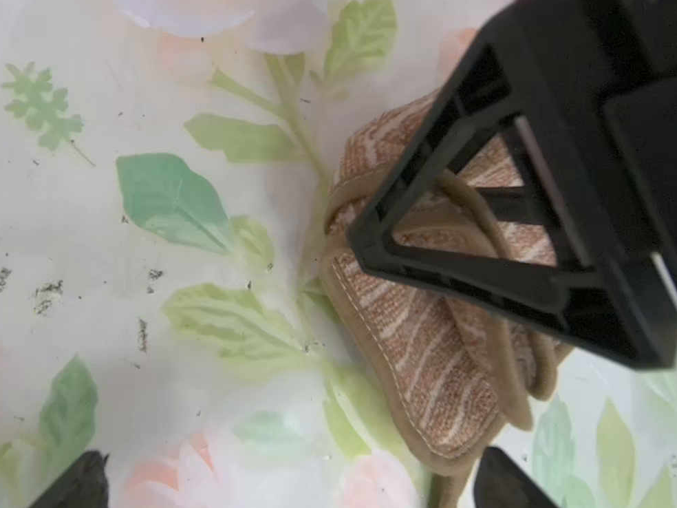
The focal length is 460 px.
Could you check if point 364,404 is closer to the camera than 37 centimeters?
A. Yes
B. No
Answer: A.
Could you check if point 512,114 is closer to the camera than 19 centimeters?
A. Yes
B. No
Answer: A.
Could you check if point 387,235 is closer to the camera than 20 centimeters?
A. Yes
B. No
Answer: A.
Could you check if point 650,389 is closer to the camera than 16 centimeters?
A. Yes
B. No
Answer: B.
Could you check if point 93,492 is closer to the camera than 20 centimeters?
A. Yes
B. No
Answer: A.
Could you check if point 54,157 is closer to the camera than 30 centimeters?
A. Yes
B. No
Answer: A.
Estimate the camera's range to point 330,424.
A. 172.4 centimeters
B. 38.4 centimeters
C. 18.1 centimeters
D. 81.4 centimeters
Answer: C.
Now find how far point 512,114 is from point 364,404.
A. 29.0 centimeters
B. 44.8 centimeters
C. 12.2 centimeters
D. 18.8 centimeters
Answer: C.
